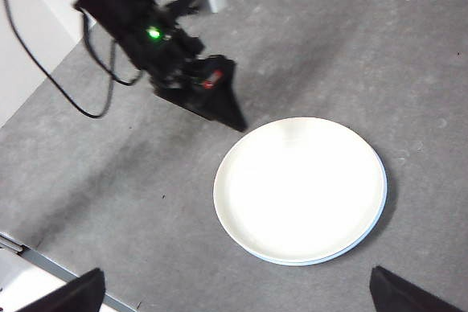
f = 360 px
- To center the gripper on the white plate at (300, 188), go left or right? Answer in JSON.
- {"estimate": "right"}
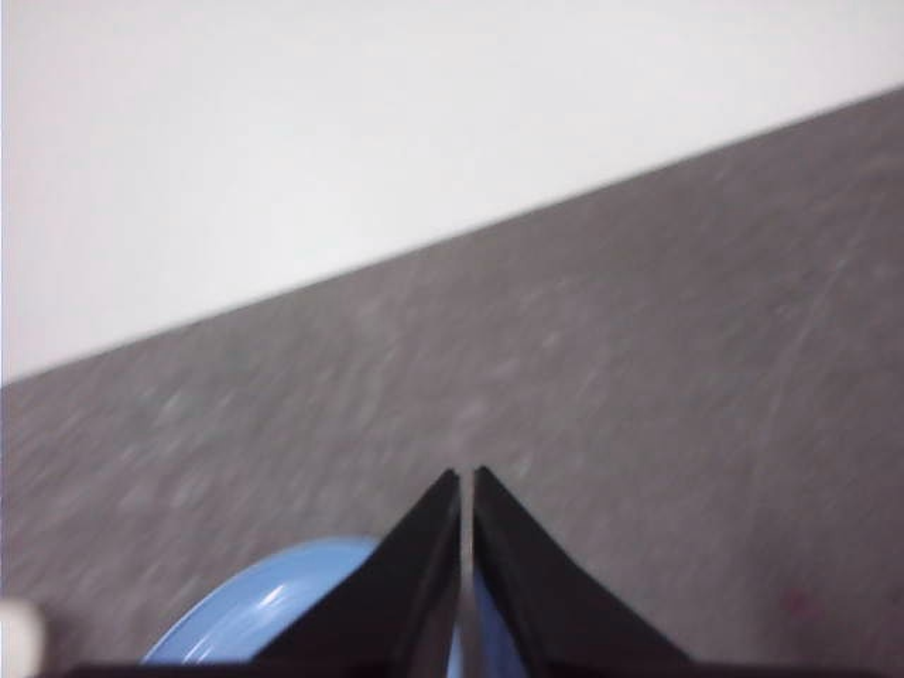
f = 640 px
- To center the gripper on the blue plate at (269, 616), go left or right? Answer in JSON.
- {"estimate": "left"}
